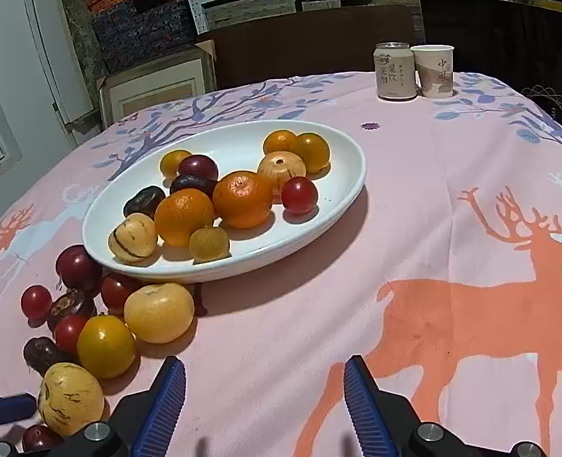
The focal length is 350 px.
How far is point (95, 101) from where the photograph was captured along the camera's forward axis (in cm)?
157.2

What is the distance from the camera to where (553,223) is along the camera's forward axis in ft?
0.731

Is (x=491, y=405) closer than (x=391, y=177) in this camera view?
Yes

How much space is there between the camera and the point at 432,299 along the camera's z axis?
0.626 feet

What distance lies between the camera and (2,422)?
132mm

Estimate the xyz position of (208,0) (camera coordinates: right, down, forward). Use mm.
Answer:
(-292, -998, 1280)

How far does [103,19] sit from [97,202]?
1715 mm

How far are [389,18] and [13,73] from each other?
5.127 feet

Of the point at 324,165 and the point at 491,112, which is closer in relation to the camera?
the point at 324,165

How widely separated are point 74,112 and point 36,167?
357mm

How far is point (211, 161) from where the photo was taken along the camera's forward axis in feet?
1.075

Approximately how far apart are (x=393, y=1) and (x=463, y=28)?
0.318 metres

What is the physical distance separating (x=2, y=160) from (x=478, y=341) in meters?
1.678

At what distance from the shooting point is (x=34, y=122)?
1254mm

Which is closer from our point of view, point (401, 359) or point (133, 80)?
point (401, 359)

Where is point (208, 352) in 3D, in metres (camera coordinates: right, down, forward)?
(-0.042, 0.071, 0.192)

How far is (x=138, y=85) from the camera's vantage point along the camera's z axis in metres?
1.468

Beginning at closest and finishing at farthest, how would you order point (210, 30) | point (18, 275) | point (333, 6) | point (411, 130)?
point (18, 275) < point (411, 130) < point (333, 6) < point (210, 30)

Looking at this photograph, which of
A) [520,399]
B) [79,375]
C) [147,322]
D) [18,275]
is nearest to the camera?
[520,399]

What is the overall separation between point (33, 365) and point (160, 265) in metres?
0.121

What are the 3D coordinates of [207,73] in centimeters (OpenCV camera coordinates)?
(-30.3, -66.5, 138.6)

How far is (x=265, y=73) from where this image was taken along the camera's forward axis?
138.7 centimetres

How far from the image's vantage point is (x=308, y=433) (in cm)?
14.0
